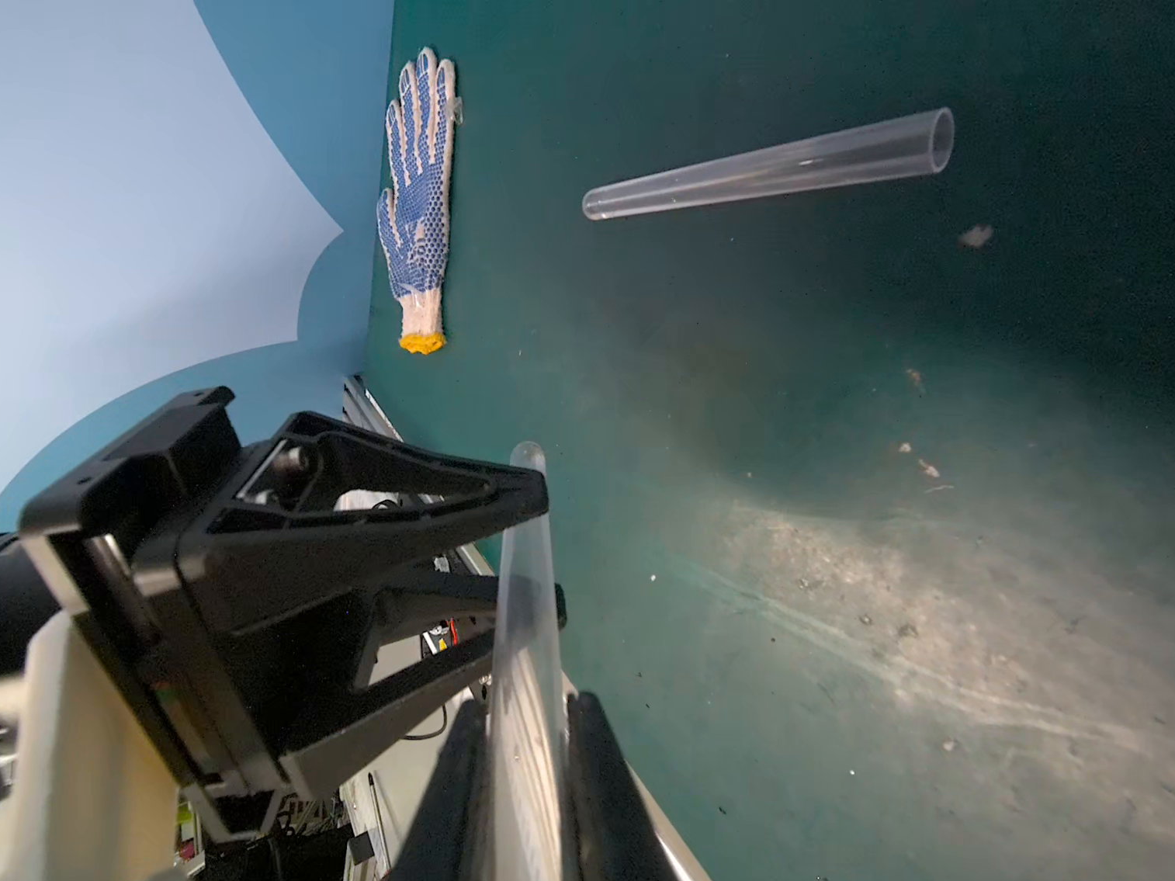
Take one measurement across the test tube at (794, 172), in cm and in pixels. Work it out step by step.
Real span: about 14.3 cm
Edge pixels: (590, 219), (953, 137)
Span in the image = sqrt((953 - 590)^2 + (219 - 137)^2) = 372 px
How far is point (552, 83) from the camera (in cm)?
28.5
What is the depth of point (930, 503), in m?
0.16
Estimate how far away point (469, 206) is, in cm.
36.5
